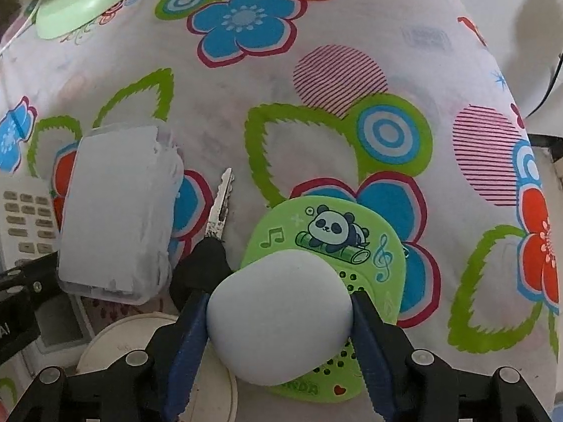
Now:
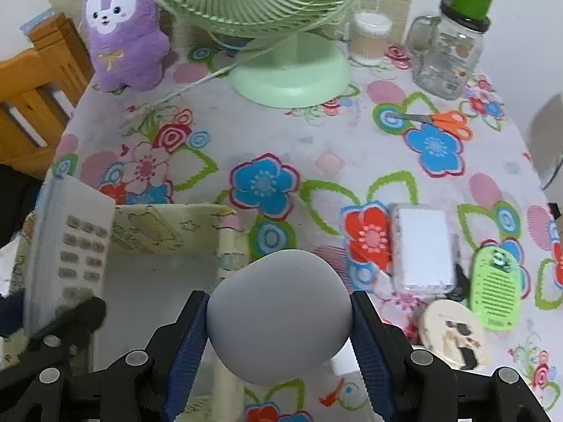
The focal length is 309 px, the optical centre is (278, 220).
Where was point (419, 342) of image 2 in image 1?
hidden
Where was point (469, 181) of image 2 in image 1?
[299, 61]
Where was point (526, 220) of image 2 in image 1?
[451, 136]
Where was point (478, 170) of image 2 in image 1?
[332, 41]
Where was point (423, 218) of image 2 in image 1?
[113, 147]
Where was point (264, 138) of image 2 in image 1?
[31, 78]
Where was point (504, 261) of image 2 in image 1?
[350, 234]
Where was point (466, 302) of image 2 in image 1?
hidden
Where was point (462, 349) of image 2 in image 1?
out of view
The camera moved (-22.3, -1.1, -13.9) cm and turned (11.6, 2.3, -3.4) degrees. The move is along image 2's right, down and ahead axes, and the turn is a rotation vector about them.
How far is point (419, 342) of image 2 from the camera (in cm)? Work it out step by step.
Match in image 1: hidden, so can't triangulate
Estimated depth: about 25.0 cm
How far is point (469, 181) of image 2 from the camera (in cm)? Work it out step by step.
Match in image 1: (299, 61)
Lens distortion: too large to triangulate
Estimated depth: about 32.1 cm
